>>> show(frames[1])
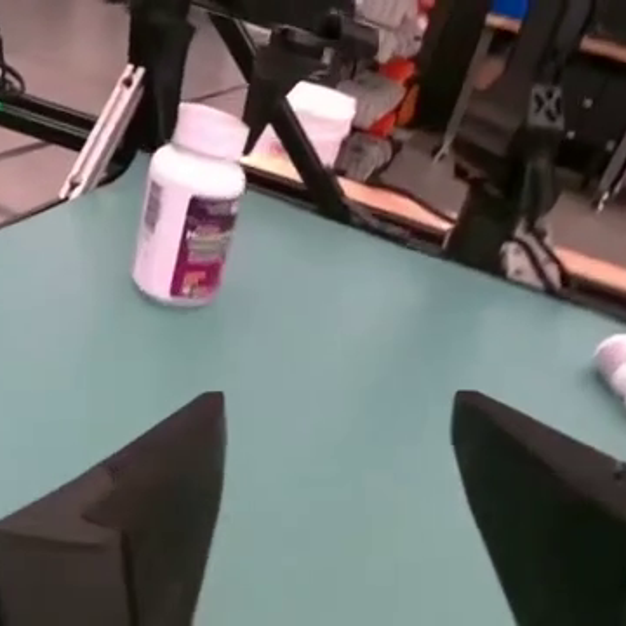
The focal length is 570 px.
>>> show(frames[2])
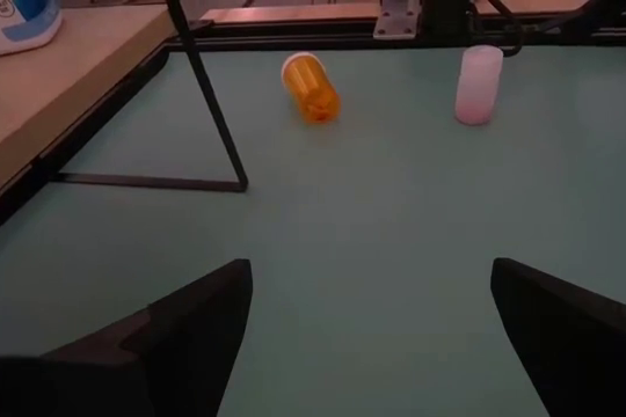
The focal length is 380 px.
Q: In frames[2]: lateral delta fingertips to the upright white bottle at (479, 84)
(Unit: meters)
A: 0.106 m to the right.
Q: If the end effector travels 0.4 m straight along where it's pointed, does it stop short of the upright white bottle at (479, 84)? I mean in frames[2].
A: No
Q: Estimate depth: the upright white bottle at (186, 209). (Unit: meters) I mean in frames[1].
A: Roughly 0.350 m.
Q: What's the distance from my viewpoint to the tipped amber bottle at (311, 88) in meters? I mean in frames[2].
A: Approximately 0.351 m.
